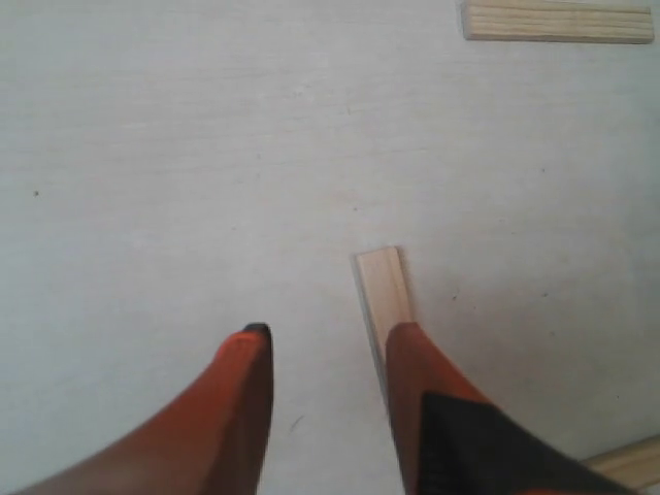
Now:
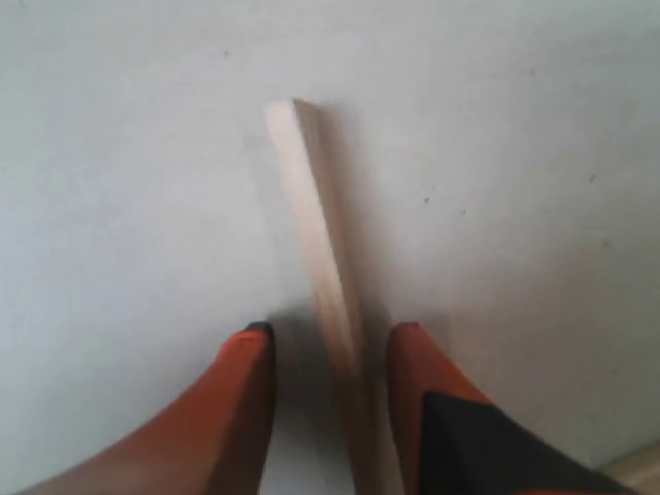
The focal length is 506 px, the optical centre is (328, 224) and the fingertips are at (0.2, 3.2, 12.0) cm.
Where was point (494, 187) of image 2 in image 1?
[490, 294]
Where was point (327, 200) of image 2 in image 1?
[402, 292]
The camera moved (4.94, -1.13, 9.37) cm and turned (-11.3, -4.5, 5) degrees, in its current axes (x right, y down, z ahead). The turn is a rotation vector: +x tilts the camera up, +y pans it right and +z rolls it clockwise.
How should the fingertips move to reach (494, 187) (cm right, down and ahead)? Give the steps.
Same point in image 1: (490, 294)
Lens distortion: small
Corrected for the turn = (490, 294) rotated by (11.3, 4.5, -5) degrees = (535, 178)
Disparity in x = 535 - 494 = 41 px
Pixels from centre = 535 - 328 = 207 px
Depth = (focal length × move right - pixels from centre × move ahead) / disparity = (506 × 4.94 - 207 × 9.37) / 41 = (2499.64 - 1939.59) / 41 = 560.05 / 41 = 13.7 cm
Right of the camera = (x - centre x) × depth / focal length = (494 - 328) × 13.7 / 506 = 4.5 cm
Down from the camera = (y - centre y) × depth / focal length = (187 - 224) × 13.7 / 506 = -1.0 cm
From the fingertips = (right, down, depth) - fingertips = (4.5, -1.0, 13.7) - (0.2, 3.2, 12.0) = (4.3, -4.2, 1.7) cm
Between the fingers? no
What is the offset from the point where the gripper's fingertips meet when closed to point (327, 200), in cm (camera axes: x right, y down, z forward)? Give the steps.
Same point in image 1: (402, 292)
Lens distortion: small
Corrected for the turn = (402, 292) rotated by (11.3, 4.5, -5) degrees = (444, 184)
Disparity in x = 444 - 327 = 117 px
Pixels from centre = 444 - 328 = 116 px
Depth = (focal length × move right - pixels from centre × move ahead) / disparity = (506 × 4.94 - 116 × 9.37) / 117 = (2499.64 - 1086.92) / 117 = 1412.72 / 117 = 12.1 cm
Right of the camera = (x - centre x) × depth / focal length = (327 - 328) × 12.1 / 506 = 0.0 cm
Down from the camera = (y - centre y) × depth / focal length = (200 - 224) × 12.1 / 506 = -0.6 cm
From the fingertips = (right, down, depth) - fingertips = (0.0, -0.6, 12.1) - (0.2, 3.2, 12.0) = (-0.2, -3.8, 0.1) cm
Between the fingers? no
